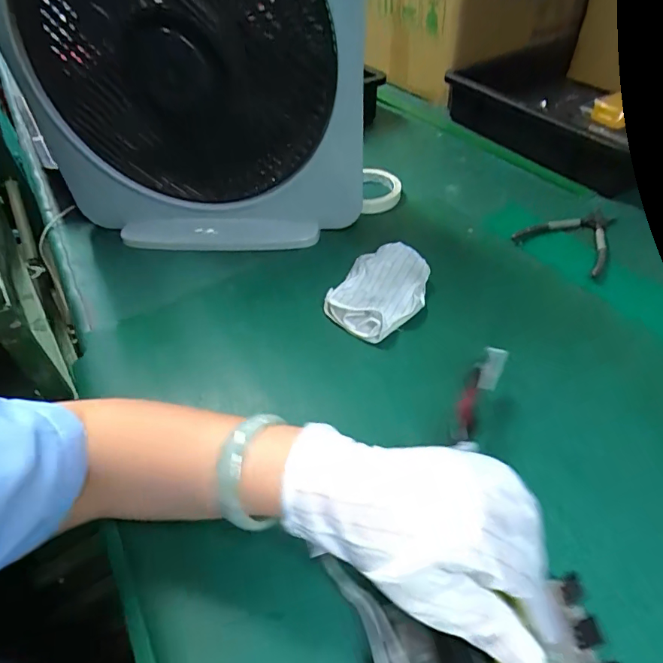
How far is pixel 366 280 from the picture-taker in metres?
0.504

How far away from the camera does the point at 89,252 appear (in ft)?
1.930

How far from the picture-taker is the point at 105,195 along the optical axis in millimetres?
563

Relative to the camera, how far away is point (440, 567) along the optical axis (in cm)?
22.0

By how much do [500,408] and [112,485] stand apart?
1.005 ft

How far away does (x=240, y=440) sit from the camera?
10.92 inches

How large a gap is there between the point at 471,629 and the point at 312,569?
0.417ft

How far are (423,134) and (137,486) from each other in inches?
27.79

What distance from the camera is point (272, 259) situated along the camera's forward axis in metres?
0.568

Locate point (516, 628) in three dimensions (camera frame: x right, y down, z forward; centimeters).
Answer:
(8.7, 14.1, 21.8)

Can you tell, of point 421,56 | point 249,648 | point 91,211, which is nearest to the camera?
point 249,648

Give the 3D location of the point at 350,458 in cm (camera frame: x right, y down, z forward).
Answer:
(1.1, 7.4, 26.7)

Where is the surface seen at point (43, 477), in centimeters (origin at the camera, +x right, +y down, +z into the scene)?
(-15.7, 8.0, 25.2)

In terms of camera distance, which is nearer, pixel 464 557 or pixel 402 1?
pixel 464 557

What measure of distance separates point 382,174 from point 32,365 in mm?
506

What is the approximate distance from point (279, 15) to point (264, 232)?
8.88 inches

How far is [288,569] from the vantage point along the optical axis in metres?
0.319

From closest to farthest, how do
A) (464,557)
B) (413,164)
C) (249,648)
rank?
(464,557) → (249,648) → (413,164)

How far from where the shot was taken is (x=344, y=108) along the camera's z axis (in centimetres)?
48.0

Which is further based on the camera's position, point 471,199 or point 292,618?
point 471,199

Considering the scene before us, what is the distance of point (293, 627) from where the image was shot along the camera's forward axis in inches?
11.93

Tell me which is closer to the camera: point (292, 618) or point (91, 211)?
point (292, 618)

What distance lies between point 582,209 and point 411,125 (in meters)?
0.344
